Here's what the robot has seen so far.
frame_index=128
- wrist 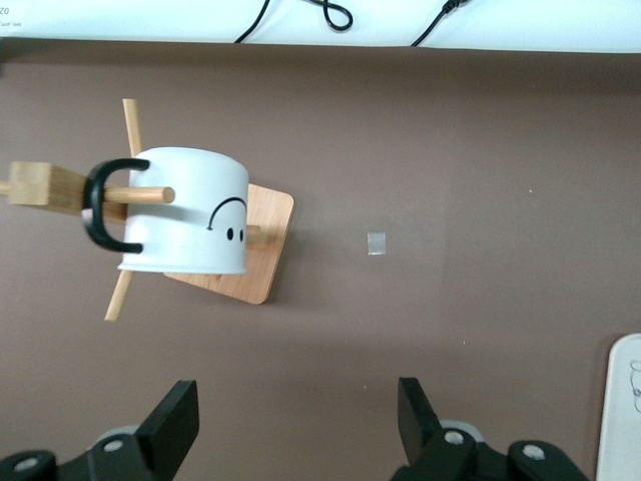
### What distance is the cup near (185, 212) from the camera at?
26.7 cm

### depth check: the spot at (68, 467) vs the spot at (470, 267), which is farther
the spot at (470, 267)

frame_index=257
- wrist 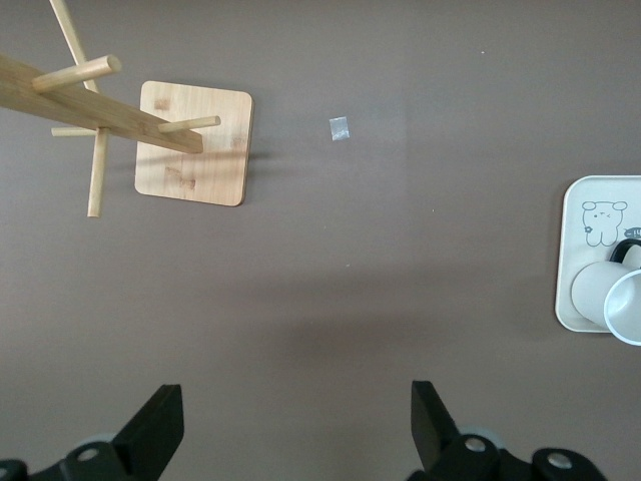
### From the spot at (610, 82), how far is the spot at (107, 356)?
83.2 cm

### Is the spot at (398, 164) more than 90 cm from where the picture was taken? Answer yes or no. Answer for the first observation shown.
no

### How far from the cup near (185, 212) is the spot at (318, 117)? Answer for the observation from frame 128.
34.6 cm

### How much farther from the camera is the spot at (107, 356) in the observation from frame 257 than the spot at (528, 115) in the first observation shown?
8.8 cm

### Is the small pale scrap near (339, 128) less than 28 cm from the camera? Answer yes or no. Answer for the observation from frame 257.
no

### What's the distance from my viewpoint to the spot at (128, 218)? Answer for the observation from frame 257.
58.3 cm

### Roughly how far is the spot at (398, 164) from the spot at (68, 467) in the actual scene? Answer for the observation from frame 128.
49.9 cm

